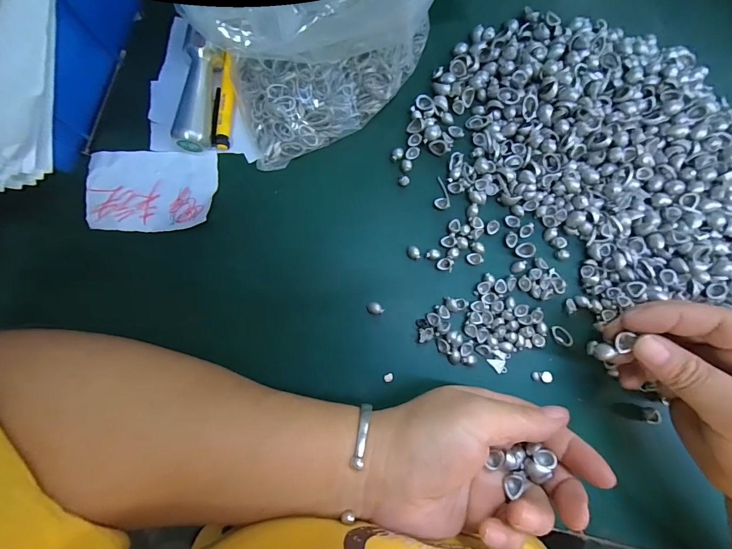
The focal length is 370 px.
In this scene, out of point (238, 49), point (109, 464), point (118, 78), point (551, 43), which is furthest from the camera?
point (551, 43)

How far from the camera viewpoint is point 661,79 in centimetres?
25.3

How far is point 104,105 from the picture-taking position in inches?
9.10

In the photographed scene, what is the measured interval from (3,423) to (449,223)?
0.792 feet

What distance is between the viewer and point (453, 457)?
0.168 metres

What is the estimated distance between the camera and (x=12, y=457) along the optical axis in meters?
0.135

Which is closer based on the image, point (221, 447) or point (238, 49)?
point (221, 447)

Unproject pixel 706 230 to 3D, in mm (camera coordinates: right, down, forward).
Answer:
(233, -30, 250)

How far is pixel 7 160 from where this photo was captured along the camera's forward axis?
0.135 metres

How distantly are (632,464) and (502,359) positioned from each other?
113mm

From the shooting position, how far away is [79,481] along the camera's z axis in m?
0.152

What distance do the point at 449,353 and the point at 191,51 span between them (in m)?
0.250

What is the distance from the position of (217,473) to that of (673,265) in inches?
11.69

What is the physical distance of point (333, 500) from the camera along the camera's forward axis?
17.5 centimetres

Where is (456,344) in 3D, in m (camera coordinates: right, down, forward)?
(0.058, 0.045, 0.235)

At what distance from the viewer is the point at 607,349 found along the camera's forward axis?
209 mm

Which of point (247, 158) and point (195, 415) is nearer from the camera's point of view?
point (195, 415)

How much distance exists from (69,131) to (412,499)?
0.274 m

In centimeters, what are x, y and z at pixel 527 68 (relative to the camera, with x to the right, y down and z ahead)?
(11.1, -14.2, 25.1)

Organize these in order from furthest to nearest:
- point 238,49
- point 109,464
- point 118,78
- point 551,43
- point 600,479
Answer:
point 551,43 → point 118,78 → point 238,49 → point 600,479 → point 109,464

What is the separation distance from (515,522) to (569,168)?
219 mm

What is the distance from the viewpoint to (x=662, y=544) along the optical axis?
0.233 m

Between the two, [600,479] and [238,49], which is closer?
[600,479]
